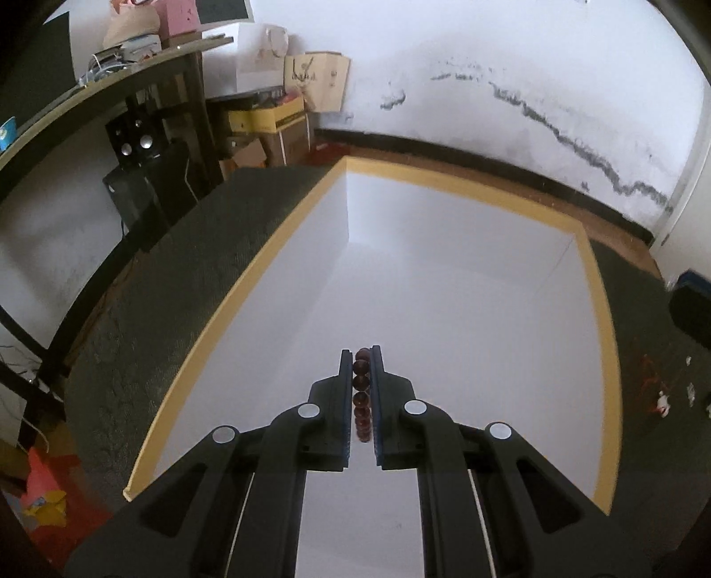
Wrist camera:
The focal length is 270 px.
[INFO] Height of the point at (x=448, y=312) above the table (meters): 0.000
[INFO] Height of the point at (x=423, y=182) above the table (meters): 0.098
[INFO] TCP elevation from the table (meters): 0.095
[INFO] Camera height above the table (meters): 0.220
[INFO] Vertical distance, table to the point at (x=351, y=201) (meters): 0.058
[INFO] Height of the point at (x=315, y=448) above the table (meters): 0.140
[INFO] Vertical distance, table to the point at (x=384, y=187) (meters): 0.083
